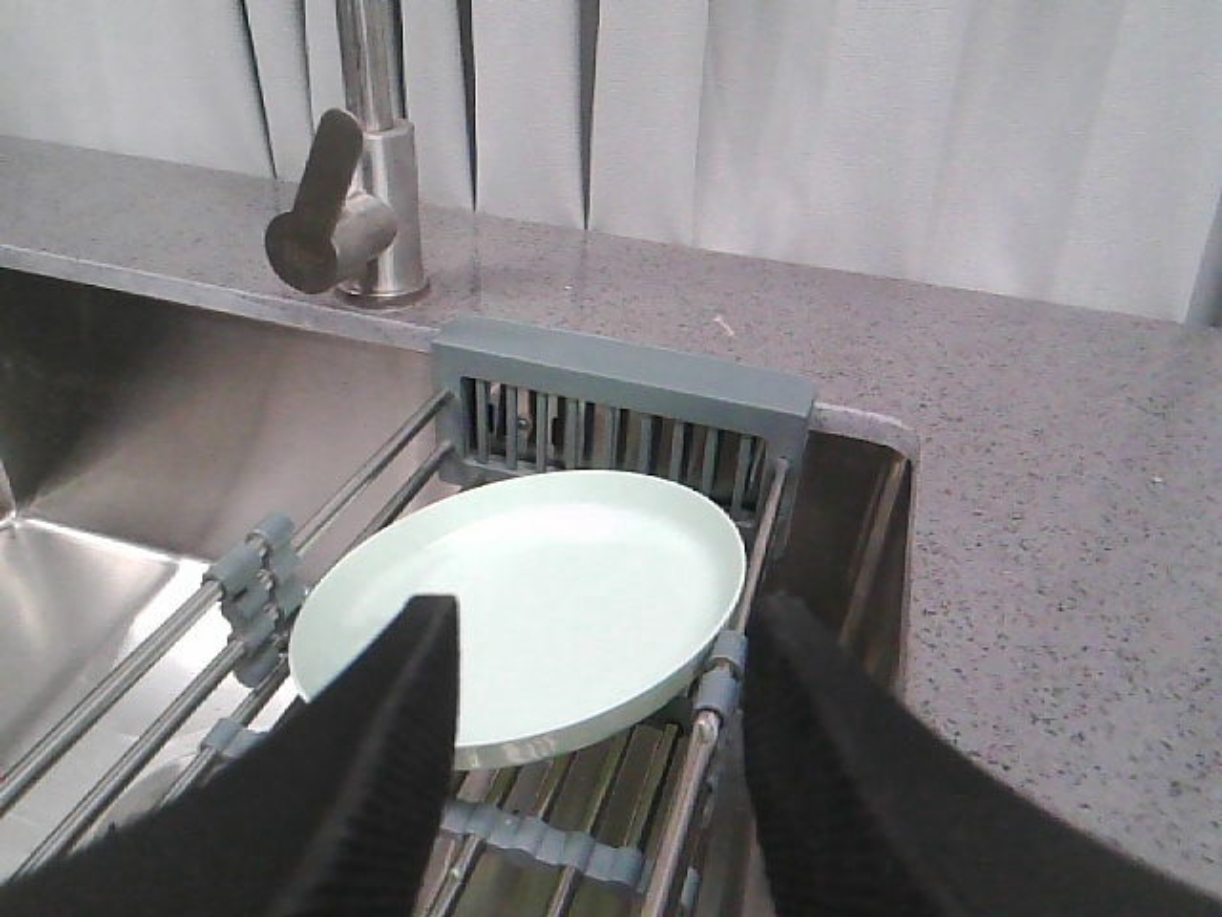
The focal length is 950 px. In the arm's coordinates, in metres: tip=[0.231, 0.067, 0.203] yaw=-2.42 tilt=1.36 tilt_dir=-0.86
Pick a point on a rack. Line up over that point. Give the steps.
Rack: at (545, 826)
Going straight down, the gripper lands: below the image
Offset right in the image ~ -0.009 m
Offset up in the image ~ 0.109 m
Image right, in the arm's axes = (cos(yaw), sin(yaw)) = (cos(-2.42), sin(-2.42)) = (-0.751, -0.661)
Image up, in the arm's axes = (-sin(yaw), cos(yaw)) = (0.661, -0.751)
Move = offset right * image right + offset up * image up = -0.009 * (-0.751, -0.661) + 0.109 * (0.661, -0.751) = (0.079, -0.076) m
Target = tip + move = (0.231, 0.067) + (0.079, -0.076) = (0.310, -0.009) m
Length of the move = sqrt(0.079**2 + (-0.076)**2) = 0.110 m
Lined up to begin with (within 0.02 m)? 0.110 >= 0.02, so no
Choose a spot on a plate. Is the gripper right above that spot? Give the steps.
Plate: at (596, 581)
Going straight down, the gripper lands: below the image
Offset right in the image ~ 0.008 m
Offset up in the image ~ 0.217 m
Image right, in the arm's axes = (cos(yaw), sin(yaw)) = (cos(-2.42), sin(-2.42)) = (-0.751, -0.661)
Image up, in the arm's axes = (-sin(yaw), cos(yaw)) = (0.661, -0.751)
Move = offset right * image right + offset up * image up = 0.008 * (-0.751, -0.661) + 0.217 * (0.661, -0.751) = (0.137, -0.168) m
Target = tip + move = (0.231, 0.067) + (0.137, -0.168) = (0.368, -0.101) m
Length of the move = sqrt(0.137**2 + (-0.168)**2) = 0.217 m
Lined up (within 0.02 m)? 0.217 >= 0.02, so no
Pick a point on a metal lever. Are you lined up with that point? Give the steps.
Metal lever: at (319, 243)
Going straight down, the gripper lands: below the image
Offset right in the image ~ -0.127 m
Offset up in the image ~ 0.341 m
Image right, in the arm's axes = (cos(yaw), sin(yaw)) = (cos(-2.42), sin(-2.42)) = (-0.751, -0.661)
Image up, in the arm's axes = (-sin(yaw), cos(yaw)) = (0.661, -0.751)
Move = offset right * image right + offset up * image up = -0.127 * (-0.751, -0.661) + 0.341 * (0.661, -0.751) = (0.321, -0.172) m
Target = tip + move = (0.231, 0.067) + (0.321, -0.172) = (0.552, -0.105) m
Length of the move = sqrt(0.321**2 + (-0.172)**2) = 0.364 m
Lined up (within 0.02 m)? 0.364 >= 0.02, so no
